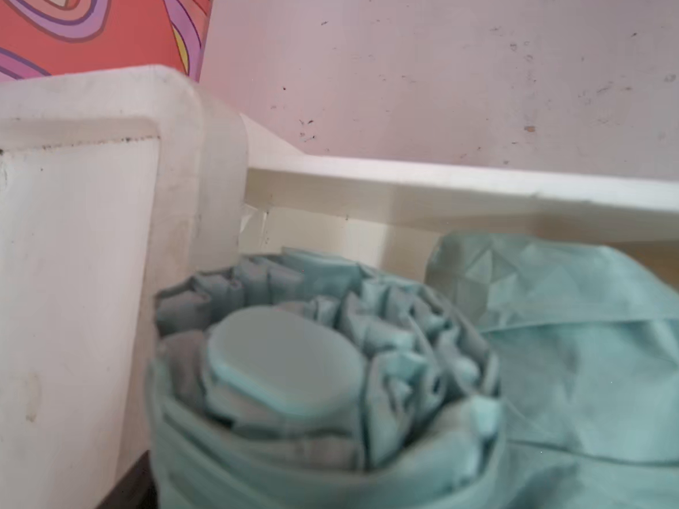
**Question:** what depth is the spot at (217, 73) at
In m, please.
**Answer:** I'd estimate 0.467 meters.

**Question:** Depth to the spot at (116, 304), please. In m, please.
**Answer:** It's 0.124 meters away.

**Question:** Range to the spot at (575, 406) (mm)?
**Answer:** Approximately 92 millimeters.

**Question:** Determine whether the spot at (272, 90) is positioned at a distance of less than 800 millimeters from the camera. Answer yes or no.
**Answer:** Yes

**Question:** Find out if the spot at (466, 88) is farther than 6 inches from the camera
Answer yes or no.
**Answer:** Yes

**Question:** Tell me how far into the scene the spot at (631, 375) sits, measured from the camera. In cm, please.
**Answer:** 9.0 centimeters.

